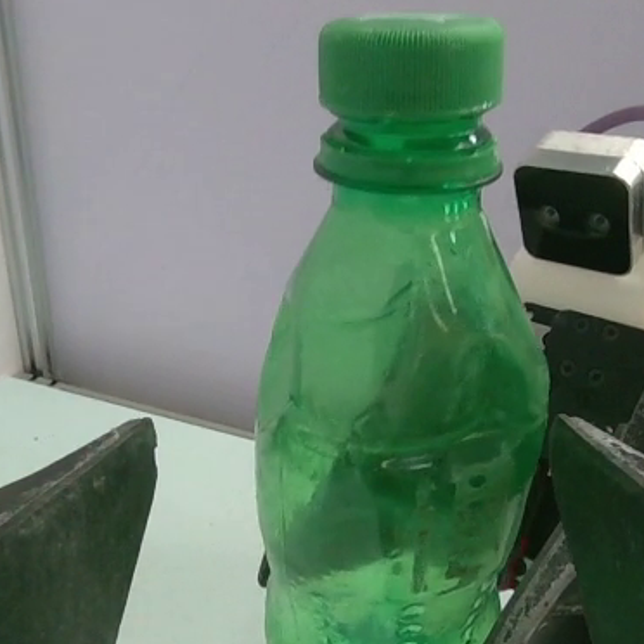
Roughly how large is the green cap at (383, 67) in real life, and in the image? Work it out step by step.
Physical size: about 2.9 cm
Edge pixels: (319, 67), (502, 67)
Apparent size = 502 - 319 = 183 px
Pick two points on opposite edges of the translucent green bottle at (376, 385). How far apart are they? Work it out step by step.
Physical size: about 5.7 cm
Edge pixels: (262, 377), (547, 399)
Apparent size = sqrt((547 - 262)^2 + (399 - 377)^2) = 286 px
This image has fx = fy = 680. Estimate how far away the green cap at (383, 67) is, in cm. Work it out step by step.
Distance = focal length * physical size / apparent size = 680 * 2.9 / 183 = 10.8 cm
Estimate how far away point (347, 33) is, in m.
0.104
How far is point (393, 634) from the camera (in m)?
0.146
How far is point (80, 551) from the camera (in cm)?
10.8
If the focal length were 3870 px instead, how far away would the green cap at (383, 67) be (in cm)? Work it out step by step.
Distance = focal length * physical size / apparent size = 3870 * 2.9 / 183 = 61.3 cm
